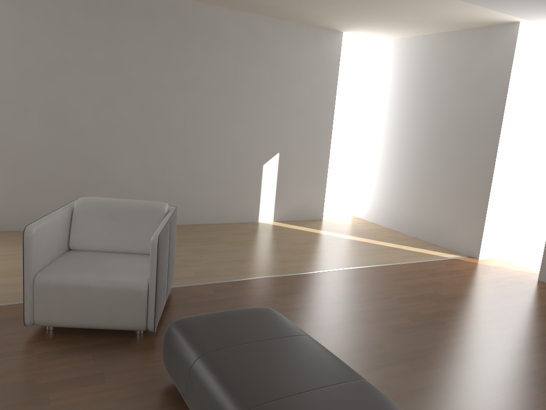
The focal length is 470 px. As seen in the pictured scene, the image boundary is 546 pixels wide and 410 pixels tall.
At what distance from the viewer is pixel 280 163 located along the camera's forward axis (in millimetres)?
6307

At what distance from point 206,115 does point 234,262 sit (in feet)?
6.68

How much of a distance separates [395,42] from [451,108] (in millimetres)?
1419

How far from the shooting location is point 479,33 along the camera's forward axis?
17.6ft

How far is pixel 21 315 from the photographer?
119 inches

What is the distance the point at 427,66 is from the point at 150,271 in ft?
15.5

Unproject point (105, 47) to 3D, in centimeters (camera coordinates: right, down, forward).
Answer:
(-176, -166, 498)

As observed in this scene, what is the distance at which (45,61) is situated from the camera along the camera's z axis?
473 cm

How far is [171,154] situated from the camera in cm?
555

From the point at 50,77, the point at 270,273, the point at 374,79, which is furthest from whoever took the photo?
the point at 374,79

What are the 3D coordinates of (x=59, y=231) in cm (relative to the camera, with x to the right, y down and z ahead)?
(-139, 18, 308)

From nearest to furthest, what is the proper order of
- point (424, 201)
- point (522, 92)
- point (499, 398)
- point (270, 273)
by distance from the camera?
point (499, 398)
point (270, 273)
point (522, 92)
point (424, 201)

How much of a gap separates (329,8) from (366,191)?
2856 millimetres

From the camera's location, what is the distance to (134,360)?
8.59ft

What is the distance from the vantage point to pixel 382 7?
4.86m

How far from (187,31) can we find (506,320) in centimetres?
434

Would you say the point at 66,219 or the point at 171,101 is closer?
the point at 66,219

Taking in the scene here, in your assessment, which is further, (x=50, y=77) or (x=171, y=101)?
(x=171, y=101)

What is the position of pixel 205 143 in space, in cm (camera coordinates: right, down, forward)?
(-82, -75, 573)

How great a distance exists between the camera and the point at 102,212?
3299mm

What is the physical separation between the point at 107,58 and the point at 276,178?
253 centimetres

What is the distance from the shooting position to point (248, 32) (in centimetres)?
572

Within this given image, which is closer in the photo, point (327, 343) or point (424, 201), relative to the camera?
point (327, 343)
